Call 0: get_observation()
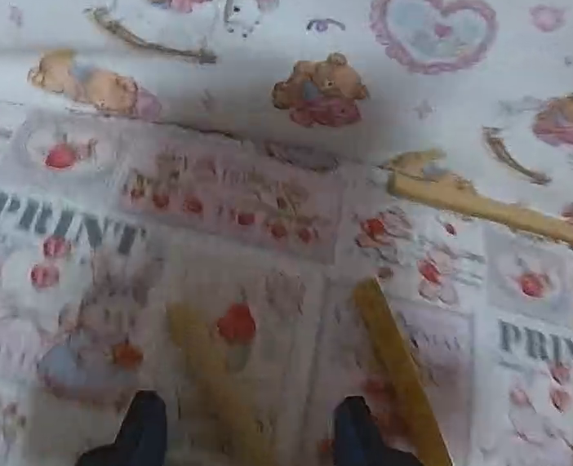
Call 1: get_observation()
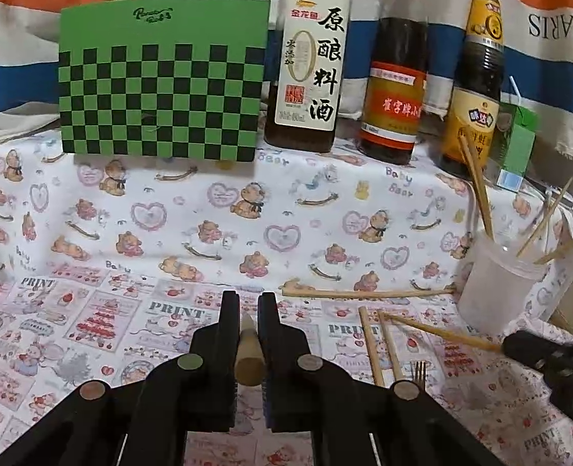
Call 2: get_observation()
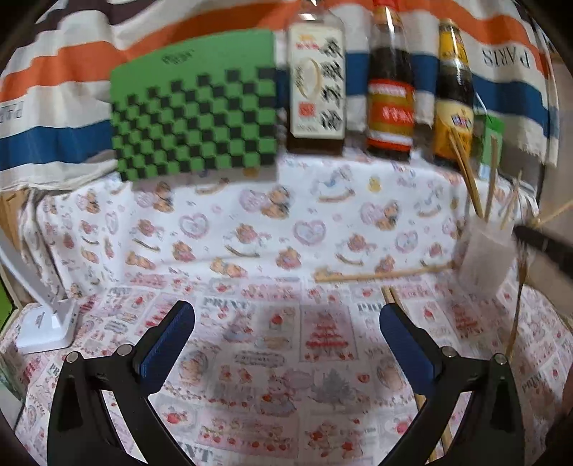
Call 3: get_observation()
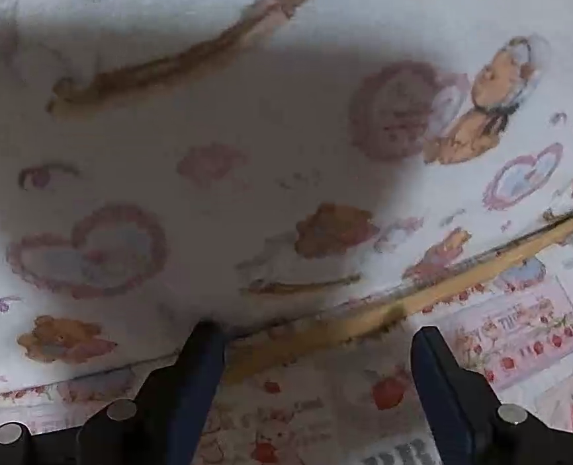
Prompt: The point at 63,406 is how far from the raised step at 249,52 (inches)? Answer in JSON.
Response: {"value_in": 5.1}

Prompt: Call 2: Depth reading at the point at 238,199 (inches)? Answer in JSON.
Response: {"value_in": 8.9}

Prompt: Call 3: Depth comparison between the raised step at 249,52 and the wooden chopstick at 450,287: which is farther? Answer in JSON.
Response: {"value": "wooden chopstick"}

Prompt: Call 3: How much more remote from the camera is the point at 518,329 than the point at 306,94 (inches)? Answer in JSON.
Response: {"value_in": 2.9}

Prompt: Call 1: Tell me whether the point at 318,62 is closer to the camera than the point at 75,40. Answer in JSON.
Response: {"value": false}

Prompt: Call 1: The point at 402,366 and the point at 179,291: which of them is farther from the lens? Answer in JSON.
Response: {"value": "point at 179,291"}

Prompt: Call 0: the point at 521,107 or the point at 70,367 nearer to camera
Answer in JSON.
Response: {"value": "point at 70,367"}

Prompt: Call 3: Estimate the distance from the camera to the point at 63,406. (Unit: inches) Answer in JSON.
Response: {"value_in": 4.6}

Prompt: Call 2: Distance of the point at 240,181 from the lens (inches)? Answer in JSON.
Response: {"value_in": 8.5}

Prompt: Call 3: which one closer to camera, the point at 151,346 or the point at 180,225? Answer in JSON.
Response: {"value": "point at 180,225"}

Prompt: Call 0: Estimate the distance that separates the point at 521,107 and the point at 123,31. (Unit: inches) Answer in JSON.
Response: {"value_in": 5.1}

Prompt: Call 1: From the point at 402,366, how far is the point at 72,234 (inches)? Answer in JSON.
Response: {"value_in": 14.2}

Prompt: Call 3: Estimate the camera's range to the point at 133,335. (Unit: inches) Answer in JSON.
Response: {"value_in": 4.4}

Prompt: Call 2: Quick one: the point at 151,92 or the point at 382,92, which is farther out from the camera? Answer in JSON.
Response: {"value": "point at 382,92"}

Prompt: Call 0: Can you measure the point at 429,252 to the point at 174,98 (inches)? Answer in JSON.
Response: {"value_in": 4.0}

